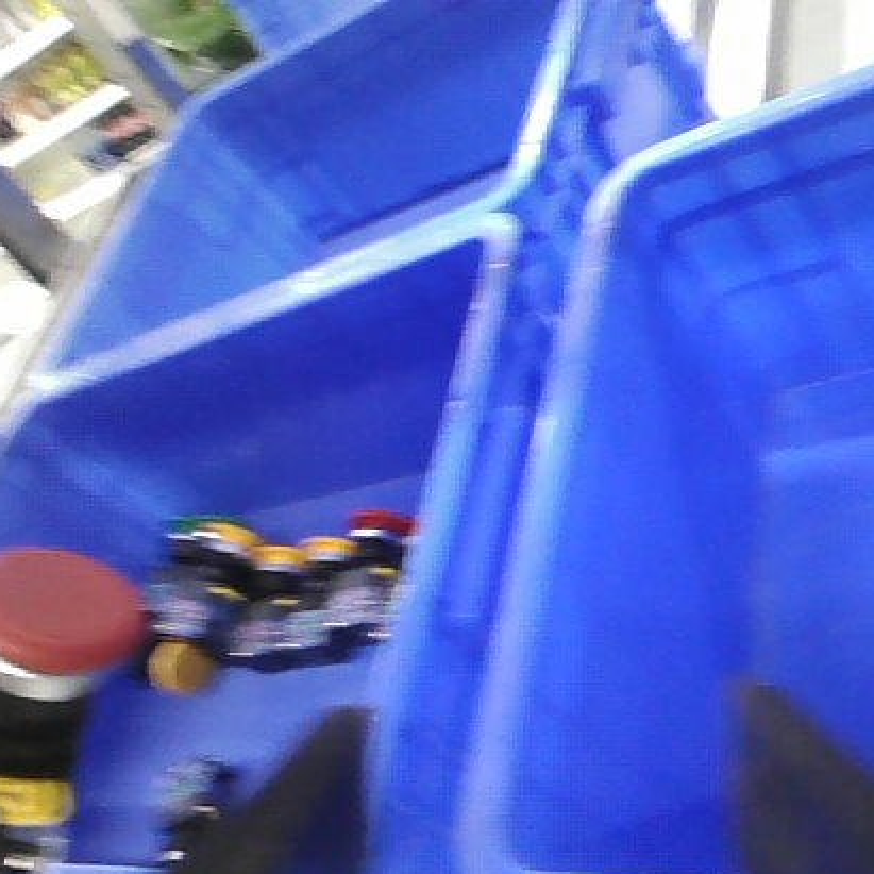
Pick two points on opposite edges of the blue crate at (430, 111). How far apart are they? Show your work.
Physical size ≈ 42.7 cm
Edge pixels: (133, 203), (699, 75)
Size in the image = sqrt((699 - 133)^2 + (203 - 75)^2) = 580 px
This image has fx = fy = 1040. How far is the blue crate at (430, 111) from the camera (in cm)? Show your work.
Depth = focal length * physical size / size in the image = 1040 * 42.7 / 580 = 76.6 cm
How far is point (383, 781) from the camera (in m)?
0.314
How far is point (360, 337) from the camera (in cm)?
58.1
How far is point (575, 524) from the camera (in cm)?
35.7
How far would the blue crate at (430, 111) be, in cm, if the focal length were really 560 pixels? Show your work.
Depth = focal length * physical size / size in the image = 560 * 42.7 / 580 = 41.2 cm
